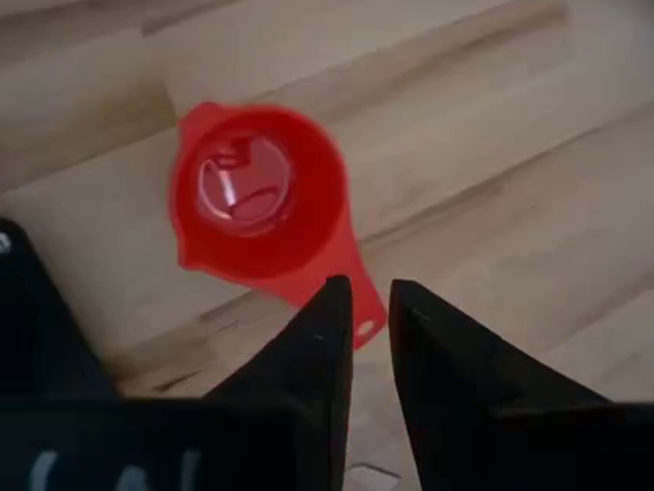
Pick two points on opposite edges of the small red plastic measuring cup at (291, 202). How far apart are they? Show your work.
Real size ≈ 7.4 cm
Endpoints: (252, 288), (324, 131)
Size in the image = √((324 − 252)² + (288 − 131)²) = 173 px
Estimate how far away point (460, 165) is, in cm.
29.2
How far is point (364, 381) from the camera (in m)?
0.303
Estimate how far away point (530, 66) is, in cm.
29.3
